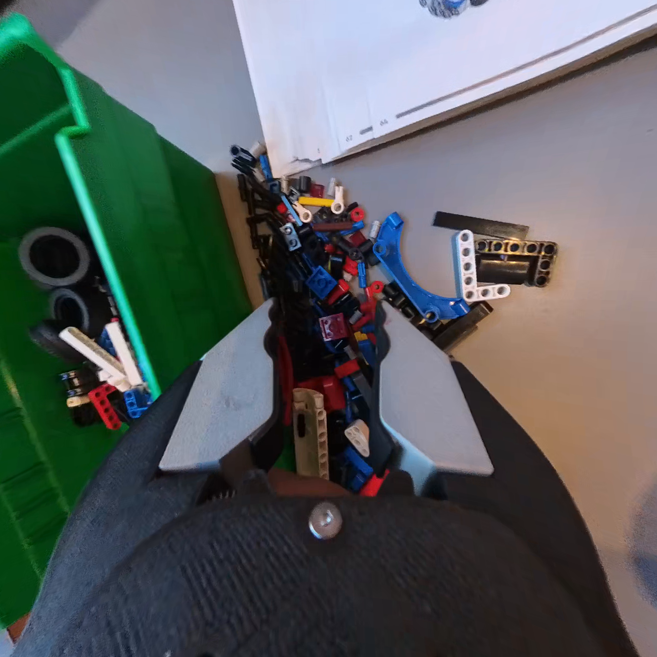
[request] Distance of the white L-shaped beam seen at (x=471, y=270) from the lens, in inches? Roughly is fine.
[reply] Maybe 6 inches.
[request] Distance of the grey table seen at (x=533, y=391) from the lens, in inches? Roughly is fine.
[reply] Maybe 6 inches.
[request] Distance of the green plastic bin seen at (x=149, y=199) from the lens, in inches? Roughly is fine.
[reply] Maybe 5 inches.
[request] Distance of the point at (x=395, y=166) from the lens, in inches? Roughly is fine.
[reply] Maybe 6 inches.
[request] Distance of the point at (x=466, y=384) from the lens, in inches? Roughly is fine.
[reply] Maybe 3 inches.
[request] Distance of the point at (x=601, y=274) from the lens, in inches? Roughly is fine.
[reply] Maybe 6 inches.
